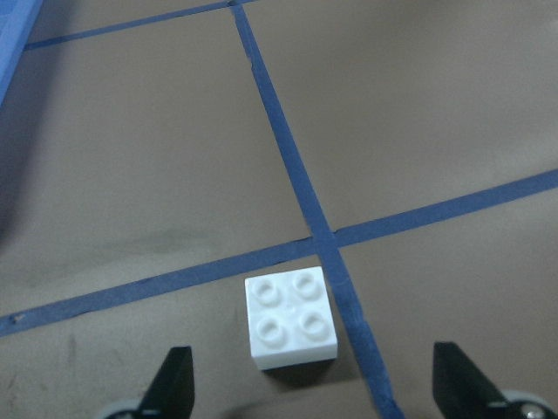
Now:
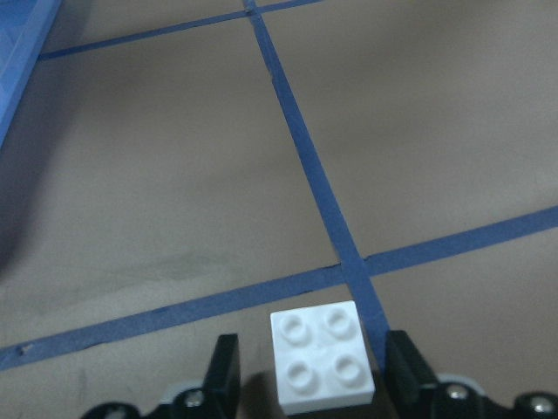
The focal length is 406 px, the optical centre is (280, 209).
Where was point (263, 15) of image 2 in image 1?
[244, 5]
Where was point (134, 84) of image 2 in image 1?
[119, 72]
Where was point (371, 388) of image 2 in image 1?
[334, 341]
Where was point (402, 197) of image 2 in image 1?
[370, 176]
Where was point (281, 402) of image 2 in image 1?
[253, 355]
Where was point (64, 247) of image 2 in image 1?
[52, 225]
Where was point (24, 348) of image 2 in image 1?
[17, 318]
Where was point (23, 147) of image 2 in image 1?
[11, 133]
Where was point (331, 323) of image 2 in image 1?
[300, 286]
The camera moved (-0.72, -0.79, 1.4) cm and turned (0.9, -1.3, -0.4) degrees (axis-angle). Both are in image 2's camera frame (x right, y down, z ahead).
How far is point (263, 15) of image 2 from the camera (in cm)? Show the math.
Match in image 1: (244, 5)
Lens distortion: small
Without the rotation = (244, 5) rotated by (-0.9, 1.3, 0.4) degrees = (255, 13)
Shift in x = 255 - 263 = -8 px, too small to triangulate
Estimated depth ≈ 32.4 cm
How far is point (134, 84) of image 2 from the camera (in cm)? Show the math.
Match in image 1: (119, 72)
Lens distortion: small
Without the rotation = (119, 72) rotated by (-0.9, 1.3, 0.4) degrees = (131, 79)
Shift in y = 79 - 84 = -5 px, too small to triangulate
Estimated depth ≈ 28.4 cm
